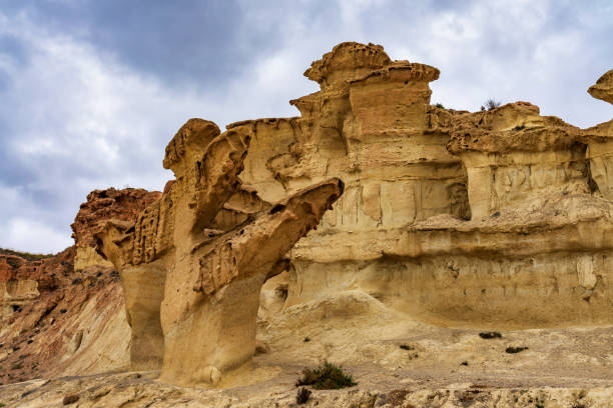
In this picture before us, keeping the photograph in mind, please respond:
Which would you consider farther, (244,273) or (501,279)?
(501,279)

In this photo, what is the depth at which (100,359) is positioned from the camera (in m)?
24.5

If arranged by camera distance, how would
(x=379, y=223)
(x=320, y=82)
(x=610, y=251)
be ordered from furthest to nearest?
1. (x=320, y=82)
2. (x=379, y=223)
3. (x=610, y=251)

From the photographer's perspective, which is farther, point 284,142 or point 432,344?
point 284,142

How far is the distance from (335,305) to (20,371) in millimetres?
17988

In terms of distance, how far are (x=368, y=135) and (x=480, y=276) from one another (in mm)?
7473

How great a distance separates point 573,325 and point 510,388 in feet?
27.6

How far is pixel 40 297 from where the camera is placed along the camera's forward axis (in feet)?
114

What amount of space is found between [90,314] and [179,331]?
18.1m

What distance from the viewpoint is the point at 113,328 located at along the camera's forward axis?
26.0 m

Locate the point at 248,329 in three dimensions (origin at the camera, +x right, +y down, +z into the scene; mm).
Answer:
(-1343, 2932, 13469)

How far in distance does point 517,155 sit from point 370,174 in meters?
5.54

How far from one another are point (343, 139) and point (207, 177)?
11.1 metres

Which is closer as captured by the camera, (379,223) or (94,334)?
(379,223)

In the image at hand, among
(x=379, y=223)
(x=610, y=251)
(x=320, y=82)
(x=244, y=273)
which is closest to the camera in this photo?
(x=244, y=273)

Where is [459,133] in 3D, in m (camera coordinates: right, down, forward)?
(5.32, -2.46, 20.11)

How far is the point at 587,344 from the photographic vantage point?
44.5ft

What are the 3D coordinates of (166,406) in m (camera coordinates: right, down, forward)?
(-2.76, 4.01, 11.41)

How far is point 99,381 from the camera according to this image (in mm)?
14422

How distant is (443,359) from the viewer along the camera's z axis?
1398cm

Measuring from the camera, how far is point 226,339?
1292 centimetres

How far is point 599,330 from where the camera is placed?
1448cm

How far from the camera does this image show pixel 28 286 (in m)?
37.0
